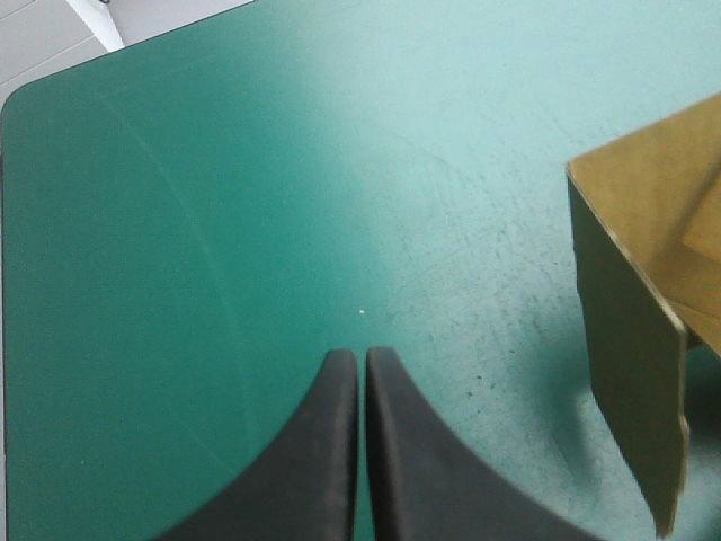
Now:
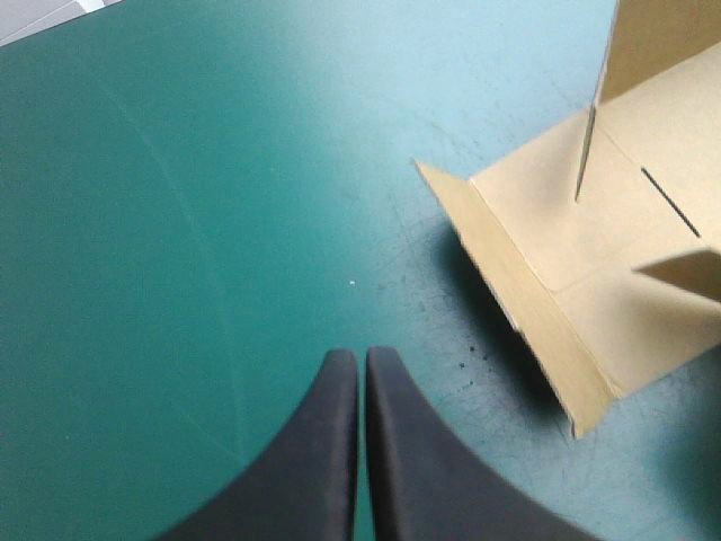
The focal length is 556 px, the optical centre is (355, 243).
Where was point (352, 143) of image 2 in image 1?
[361, 176]
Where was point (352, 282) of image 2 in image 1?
[361, 310]
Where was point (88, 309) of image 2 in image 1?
[102, 336]
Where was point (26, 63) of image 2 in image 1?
[46, 98]
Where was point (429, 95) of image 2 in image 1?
[436, 130]
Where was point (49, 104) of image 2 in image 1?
[67, 137]
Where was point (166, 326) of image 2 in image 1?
[178, 354]
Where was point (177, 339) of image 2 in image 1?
[189, 367]
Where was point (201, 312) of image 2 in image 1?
[212, 340]
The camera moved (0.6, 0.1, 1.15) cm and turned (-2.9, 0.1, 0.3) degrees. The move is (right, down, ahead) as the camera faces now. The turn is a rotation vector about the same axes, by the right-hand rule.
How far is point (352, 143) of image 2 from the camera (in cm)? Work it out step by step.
Match in image 1: (361, 176)
Lens distortion: small
Corrected for the turn = (361, 176) rotated by (2.9, -0.1, -0.3) degrees = (360, 147)
Parallax in x = 360 − 352 = 8 px, too small to triangulate
Depth ≈ 44.1 cm
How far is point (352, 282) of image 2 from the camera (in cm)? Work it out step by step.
Match in image 1: (361, 310)
Lens distortion: small
Corrected for the turn = (361, 310) rotated by (2.9, -0.1, -0.3) degrees = (360, 282)
Parallax in x = 360 − 352 = 8 px, too small to triangulate
Depth ≈ 40.8 cm
